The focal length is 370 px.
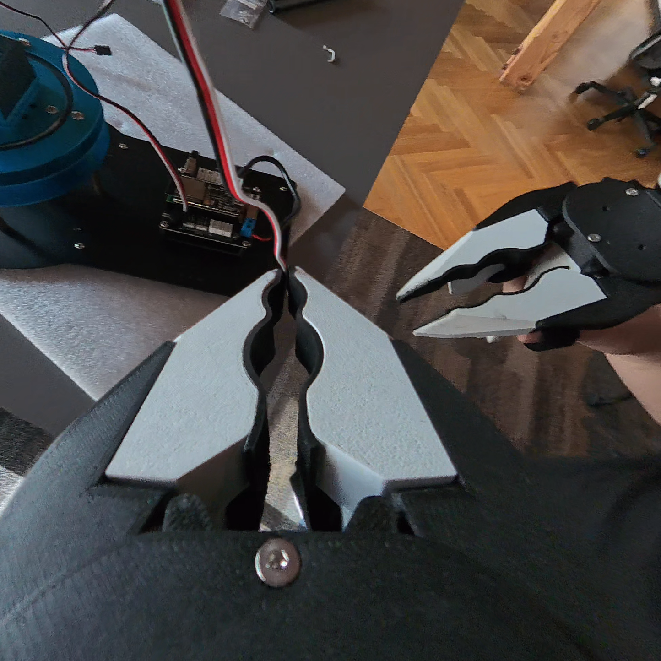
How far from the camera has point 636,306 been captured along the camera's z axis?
8.68 inches

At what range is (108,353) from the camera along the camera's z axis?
0.767 ft

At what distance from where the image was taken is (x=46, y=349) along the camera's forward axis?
0.725ft

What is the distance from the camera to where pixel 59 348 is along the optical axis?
0.22 m

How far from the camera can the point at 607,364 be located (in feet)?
6.33

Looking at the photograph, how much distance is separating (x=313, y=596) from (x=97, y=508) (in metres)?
0.04

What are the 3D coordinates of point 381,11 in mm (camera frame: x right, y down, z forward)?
(67, -462, 512)

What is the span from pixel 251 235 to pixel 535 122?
3006 millimetres

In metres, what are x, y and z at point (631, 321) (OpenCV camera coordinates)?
(0.197, -0.008, 0.274)

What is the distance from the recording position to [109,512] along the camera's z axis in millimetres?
58

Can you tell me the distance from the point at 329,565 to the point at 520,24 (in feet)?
13.96

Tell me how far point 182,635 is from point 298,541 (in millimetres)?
17

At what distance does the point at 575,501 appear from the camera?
0.29 meters

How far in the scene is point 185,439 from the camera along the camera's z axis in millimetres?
70

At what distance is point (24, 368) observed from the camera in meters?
0.22

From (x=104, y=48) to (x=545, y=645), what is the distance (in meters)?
0.46

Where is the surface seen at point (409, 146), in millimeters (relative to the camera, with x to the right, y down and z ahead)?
(416, -1039, 2060)
